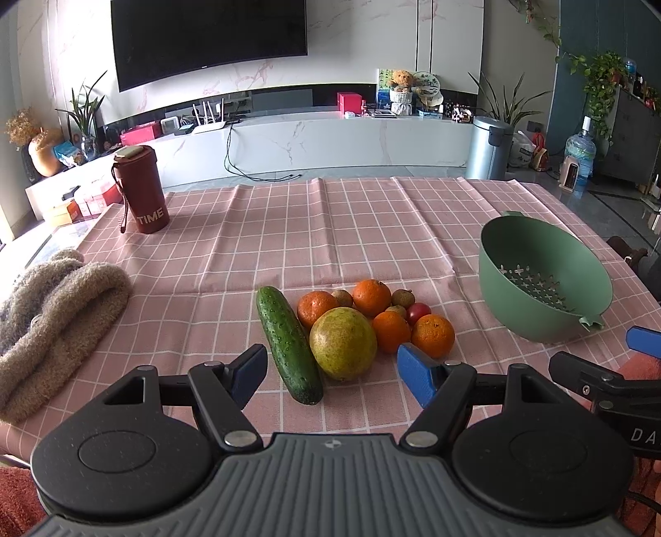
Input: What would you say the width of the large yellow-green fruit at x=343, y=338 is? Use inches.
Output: 2.3 inches
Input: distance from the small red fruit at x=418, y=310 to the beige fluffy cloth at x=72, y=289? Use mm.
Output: 425 millimeters
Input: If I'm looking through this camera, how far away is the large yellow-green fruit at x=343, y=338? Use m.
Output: 0.261 meters
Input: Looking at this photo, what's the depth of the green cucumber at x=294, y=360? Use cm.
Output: 27.1 centimeters
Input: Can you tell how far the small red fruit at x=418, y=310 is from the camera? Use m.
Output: 0.332 meters
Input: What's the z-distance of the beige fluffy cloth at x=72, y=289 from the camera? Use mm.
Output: 285 millimeters
